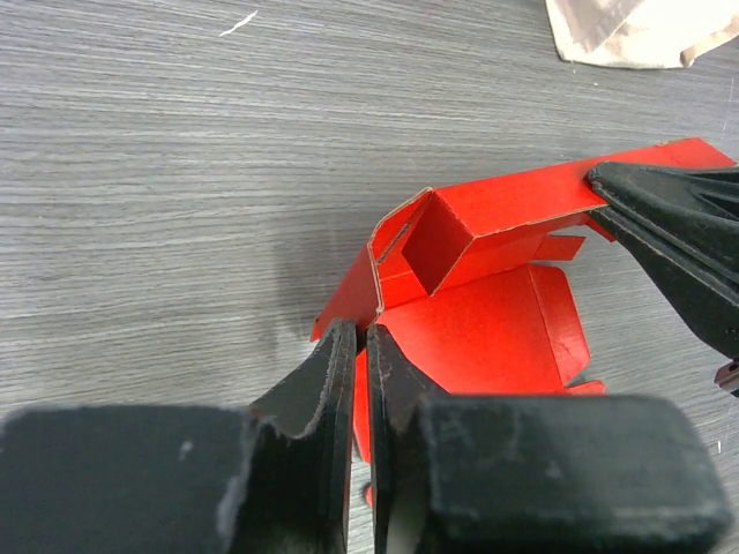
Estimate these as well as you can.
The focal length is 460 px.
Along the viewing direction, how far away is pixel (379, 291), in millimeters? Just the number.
136

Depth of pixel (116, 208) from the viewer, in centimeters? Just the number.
19.3

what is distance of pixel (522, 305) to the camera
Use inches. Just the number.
10.5

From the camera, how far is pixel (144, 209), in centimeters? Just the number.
19.8

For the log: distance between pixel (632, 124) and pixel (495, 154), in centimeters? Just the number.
14.0

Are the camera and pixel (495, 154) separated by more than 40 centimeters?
no

